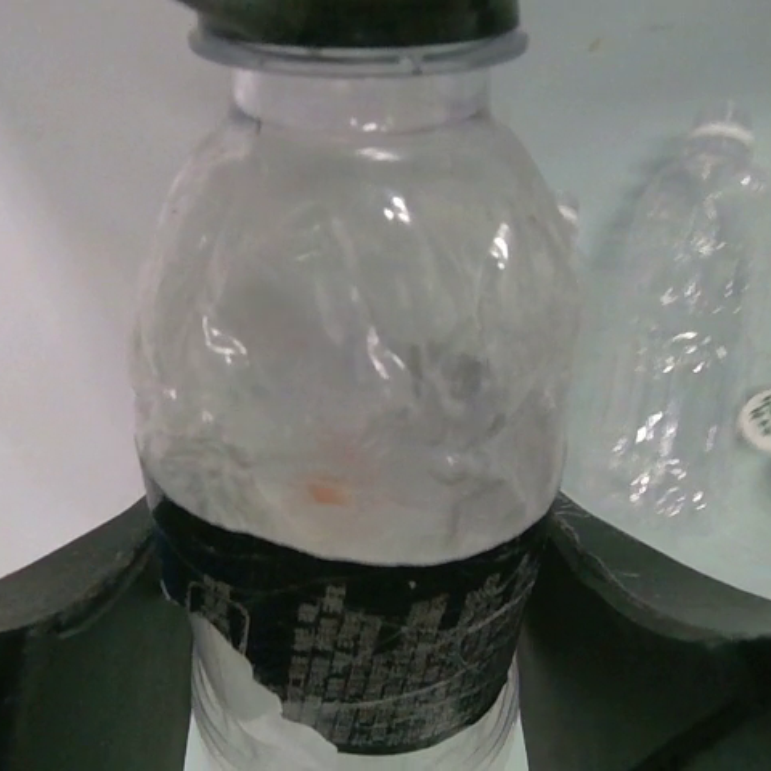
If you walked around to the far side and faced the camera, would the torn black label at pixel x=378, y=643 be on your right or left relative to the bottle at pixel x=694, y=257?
right
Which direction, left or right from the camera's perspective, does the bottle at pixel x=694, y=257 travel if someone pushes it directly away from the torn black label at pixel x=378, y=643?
right
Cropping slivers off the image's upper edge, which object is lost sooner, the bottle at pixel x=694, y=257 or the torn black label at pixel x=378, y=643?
the bottle
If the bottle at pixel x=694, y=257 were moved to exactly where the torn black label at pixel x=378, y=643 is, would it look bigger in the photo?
yes
